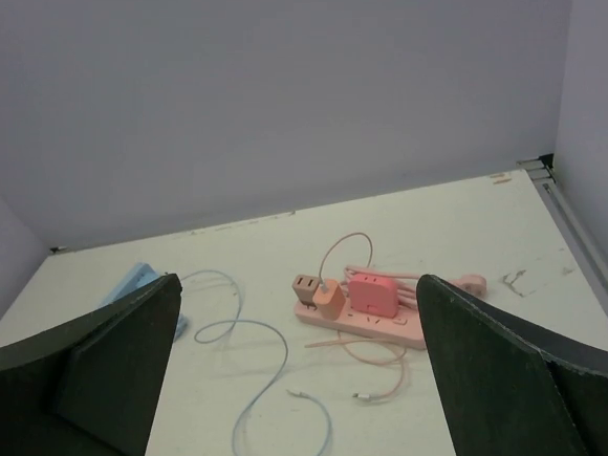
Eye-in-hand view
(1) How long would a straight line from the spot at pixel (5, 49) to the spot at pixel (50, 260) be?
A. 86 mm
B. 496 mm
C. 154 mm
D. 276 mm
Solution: B. 496 mm
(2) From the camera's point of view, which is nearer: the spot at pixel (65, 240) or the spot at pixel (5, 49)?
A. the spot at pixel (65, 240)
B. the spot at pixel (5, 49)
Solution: B. the spot at pixel (5, 49)
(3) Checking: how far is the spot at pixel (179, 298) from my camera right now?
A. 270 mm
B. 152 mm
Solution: B. 152 mm
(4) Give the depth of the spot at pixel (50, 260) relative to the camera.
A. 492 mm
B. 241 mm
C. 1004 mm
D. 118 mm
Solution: C. 1004 mm
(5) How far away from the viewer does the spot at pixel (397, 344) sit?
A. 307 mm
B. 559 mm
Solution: B. 559 mm
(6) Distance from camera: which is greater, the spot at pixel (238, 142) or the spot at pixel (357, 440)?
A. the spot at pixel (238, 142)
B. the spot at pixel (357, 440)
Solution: A. the spot at pixel (238, 142)
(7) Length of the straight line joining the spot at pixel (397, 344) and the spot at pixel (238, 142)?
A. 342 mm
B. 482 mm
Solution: B. 482 mm
